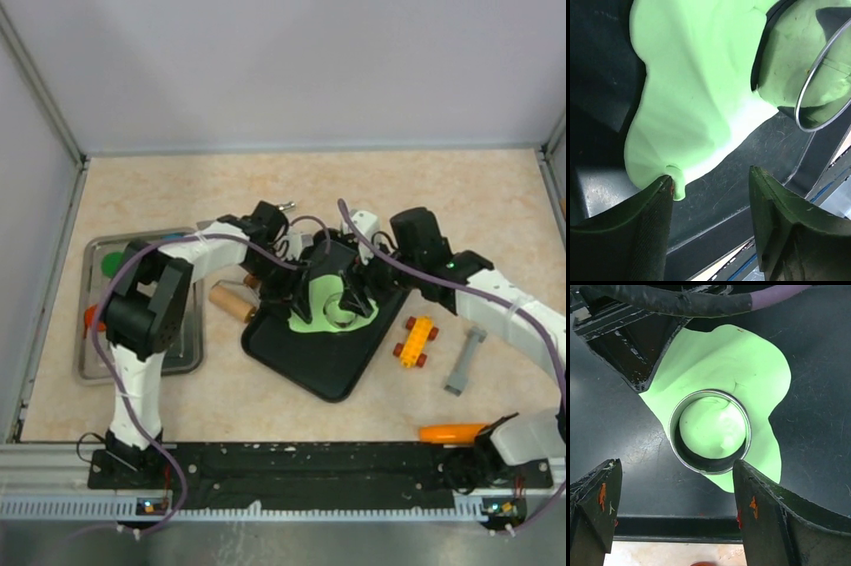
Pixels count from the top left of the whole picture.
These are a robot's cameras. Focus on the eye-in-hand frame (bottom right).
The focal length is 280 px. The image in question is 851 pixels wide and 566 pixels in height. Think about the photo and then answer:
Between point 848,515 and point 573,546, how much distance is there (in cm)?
24.8

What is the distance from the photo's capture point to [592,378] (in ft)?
0.91

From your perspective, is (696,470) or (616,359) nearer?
(616,359)

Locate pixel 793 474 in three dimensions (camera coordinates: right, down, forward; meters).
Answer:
(0.075, 0.045, 0.264)

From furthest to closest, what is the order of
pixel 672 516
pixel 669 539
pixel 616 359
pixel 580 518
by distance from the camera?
1. pixel 672 516
2. pixel 669 539
3. pixel 616 359
4. pixel 580 518

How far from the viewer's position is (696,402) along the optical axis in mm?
264

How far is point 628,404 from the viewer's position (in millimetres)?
274

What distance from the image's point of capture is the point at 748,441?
25.8 centimetres

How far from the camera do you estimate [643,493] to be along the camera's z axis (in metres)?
0.27

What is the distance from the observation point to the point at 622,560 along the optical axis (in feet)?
0.90

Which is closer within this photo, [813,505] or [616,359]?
[813,505]

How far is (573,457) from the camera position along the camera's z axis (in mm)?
277

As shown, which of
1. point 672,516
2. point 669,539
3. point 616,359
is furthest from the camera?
point 672,516

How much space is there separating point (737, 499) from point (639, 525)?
0.16m

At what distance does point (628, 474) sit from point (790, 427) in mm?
162

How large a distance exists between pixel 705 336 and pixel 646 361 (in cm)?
7.9

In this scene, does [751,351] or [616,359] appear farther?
[751,351]

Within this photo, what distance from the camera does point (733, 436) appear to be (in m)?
0.26

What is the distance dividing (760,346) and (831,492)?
0.484ft

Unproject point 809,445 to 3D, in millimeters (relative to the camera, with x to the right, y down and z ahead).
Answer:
(89, 18, 263)

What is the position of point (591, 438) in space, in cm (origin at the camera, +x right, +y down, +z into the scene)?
(-12.3, 1.4, 27.6)

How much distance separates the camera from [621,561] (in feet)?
0.90

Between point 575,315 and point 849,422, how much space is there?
0.779 ft
